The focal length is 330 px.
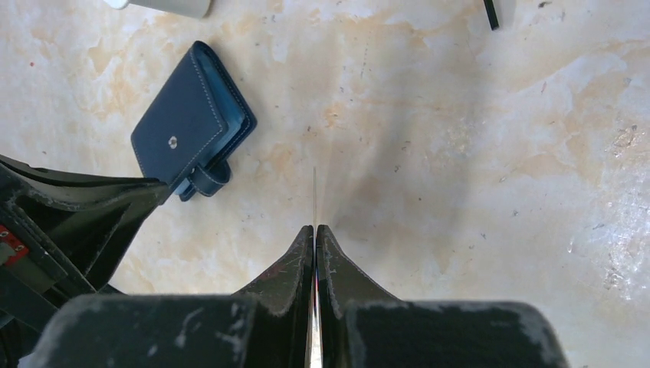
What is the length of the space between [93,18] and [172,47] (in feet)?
0.391

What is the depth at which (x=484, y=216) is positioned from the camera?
0.162m

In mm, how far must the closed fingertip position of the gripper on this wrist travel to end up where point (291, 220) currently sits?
78

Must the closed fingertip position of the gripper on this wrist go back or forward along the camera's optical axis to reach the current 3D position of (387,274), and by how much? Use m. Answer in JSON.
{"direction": "forward", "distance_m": 0.045}

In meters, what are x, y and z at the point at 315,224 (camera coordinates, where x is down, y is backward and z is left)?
(0.025, -0.215, 0.006)

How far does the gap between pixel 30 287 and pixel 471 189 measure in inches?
7.78

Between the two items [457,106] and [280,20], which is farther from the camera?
[280,20]

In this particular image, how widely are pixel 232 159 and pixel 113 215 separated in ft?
0.277

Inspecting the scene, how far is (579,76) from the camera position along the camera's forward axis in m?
0.136

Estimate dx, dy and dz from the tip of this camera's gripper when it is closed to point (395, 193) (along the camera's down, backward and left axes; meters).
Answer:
(-0.016, -0.035, -0.043)

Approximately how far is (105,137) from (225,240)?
183 mm

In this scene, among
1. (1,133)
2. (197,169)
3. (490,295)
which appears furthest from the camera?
(1,133)

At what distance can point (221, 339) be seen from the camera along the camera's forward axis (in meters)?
0.031

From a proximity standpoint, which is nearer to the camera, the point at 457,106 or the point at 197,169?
the point at 457,106

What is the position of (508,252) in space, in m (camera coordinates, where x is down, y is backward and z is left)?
(0.032, -0.159, -0.089)

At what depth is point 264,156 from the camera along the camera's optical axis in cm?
22.8

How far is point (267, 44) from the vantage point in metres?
0.213

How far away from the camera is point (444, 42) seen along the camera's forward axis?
160 mm

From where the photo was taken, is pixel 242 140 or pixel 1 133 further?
pixel 1 133

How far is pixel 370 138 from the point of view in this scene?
0.187 meters

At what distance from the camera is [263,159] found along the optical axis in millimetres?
229

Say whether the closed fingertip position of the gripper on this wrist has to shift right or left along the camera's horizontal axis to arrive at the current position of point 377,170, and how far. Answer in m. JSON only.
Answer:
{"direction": "right", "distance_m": 0.033}

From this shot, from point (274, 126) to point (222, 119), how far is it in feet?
0.108

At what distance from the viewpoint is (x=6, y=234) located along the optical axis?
121 millimetres

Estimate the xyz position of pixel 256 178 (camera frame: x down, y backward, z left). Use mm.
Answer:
(-6, -235, 49)

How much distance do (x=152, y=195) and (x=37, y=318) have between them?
0.307ft

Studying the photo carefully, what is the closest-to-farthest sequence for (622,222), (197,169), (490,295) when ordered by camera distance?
(622,222) < (490,295) < (197,169)
